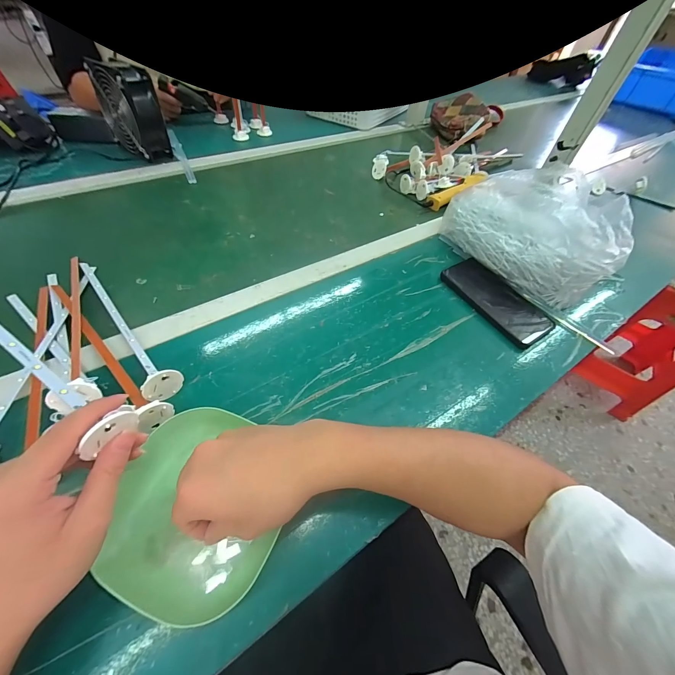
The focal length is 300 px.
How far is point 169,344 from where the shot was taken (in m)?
0.356

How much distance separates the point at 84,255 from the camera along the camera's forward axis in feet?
1.502

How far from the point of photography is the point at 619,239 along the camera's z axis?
394 millimetres

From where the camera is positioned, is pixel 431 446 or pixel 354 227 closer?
pixel 431 446

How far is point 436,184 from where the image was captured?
645 millimetres

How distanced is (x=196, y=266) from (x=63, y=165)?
442mm

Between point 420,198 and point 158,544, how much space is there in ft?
2.293

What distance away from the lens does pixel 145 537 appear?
246 mm

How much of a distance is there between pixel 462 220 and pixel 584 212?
0.159 meters

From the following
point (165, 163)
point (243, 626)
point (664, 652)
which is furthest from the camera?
point (165, 163)

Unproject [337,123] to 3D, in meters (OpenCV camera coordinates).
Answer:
(0.001, -0.646, 0.893)

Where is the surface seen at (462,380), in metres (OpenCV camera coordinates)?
(0.154, 0.053, 0.366)

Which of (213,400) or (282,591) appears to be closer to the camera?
(282,591)

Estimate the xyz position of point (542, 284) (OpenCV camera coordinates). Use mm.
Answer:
(301, -78, 435)

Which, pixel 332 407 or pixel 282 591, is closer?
pixel 282 591

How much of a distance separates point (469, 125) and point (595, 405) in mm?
1205

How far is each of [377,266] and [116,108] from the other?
0.620m

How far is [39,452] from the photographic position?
177 mm

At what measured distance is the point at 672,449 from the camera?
44.84 inches

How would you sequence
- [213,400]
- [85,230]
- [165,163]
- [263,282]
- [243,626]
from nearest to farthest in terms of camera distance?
[243,626], [213,400], [263,282], [85,230], [165,163]

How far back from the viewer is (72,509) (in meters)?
0.186

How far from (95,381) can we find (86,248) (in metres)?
0.296

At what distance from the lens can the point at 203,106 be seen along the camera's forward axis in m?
0.801
